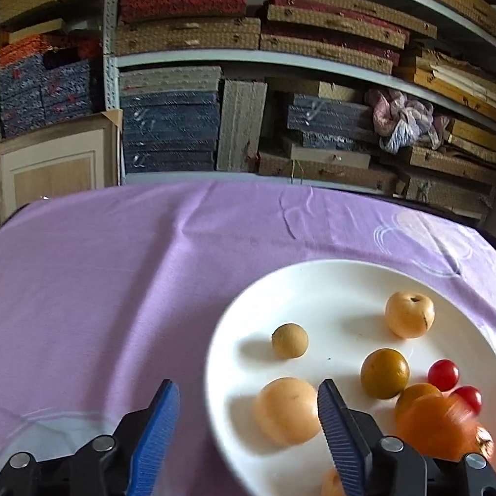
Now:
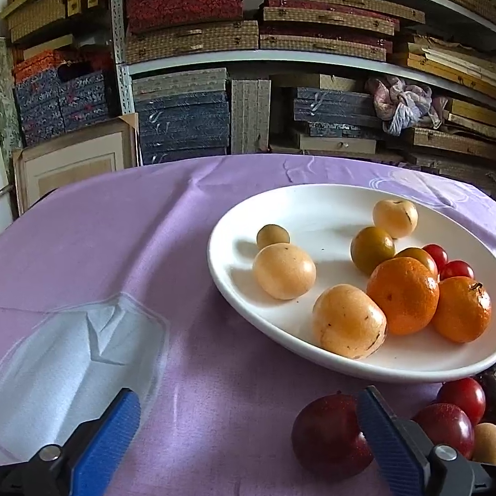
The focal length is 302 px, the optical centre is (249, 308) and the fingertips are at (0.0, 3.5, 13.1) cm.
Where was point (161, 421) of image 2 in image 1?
out of view
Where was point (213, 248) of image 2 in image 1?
[210, 372]
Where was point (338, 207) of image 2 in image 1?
[348, 291]
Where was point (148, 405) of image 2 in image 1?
out of view
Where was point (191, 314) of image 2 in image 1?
[189, 472]
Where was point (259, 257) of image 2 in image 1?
[264, 397]
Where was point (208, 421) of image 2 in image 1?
out of view
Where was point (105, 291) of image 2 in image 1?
[83, 398]
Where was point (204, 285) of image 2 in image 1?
[202, 425]
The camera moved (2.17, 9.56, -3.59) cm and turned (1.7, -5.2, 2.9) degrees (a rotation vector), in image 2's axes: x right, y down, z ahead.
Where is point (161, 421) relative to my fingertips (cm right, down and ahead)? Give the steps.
Same point in image 1: out of view, so can't triangulate
Depth by eye ≈ 14.4 cm
Right of the camera ≈ -4.5 cm
Down from the camera ≈ 5.8 cm
Offset = (right, down, depth) - fingertips = (-4.5, 5.8, 14.4) - (0.0, 3.5, 13.1) = (-4.5, 2.3, 1.3) cm
Is that point where the fingertips would close? no
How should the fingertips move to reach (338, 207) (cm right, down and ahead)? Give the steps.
Same point in image 1: (348, 291)
Lens distortion: too large to triangulate
Depth by eye ≈ 30.5 cm
Right of the camera ≈ 9.7 cm
Down from the camera ≈ -11.0 cm
Offset = (right, down, depth) - fingertips = (9.7, -11.0, 30.5) - (0.0, 3.5, 13.1) = (9.7, -14.5, 17.4) cm
Is that point where the fingertips would close? no
